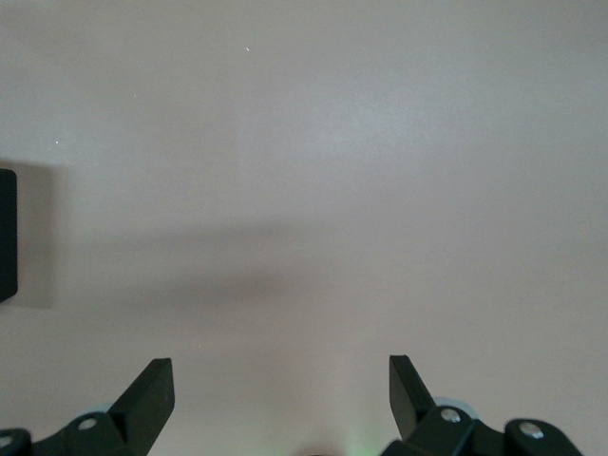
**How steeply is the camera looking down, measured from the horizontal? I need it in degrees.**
81

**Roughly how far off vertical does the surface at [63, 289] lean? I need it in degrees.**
90

